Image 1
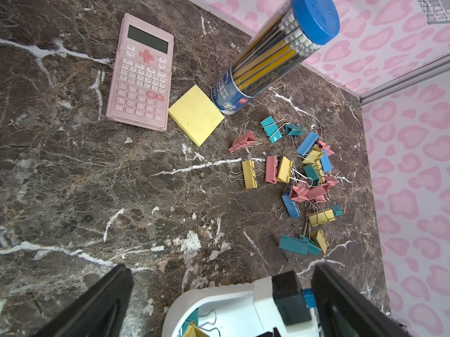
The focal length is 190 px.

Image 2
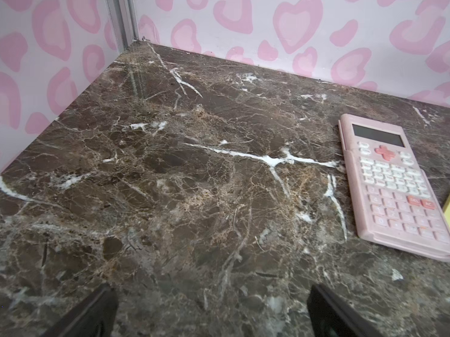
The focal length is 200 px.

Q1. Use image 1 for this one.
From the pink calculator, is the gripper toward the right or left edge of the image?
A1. Right.

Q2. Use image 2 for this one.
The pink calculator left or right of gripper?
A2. Right.

